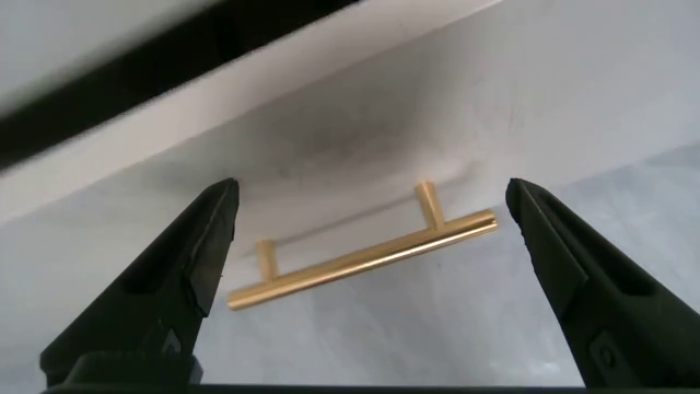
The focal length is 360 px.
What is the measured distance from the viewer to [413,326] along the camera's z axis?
1.389 ft

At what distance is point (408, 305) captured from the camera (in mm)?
425
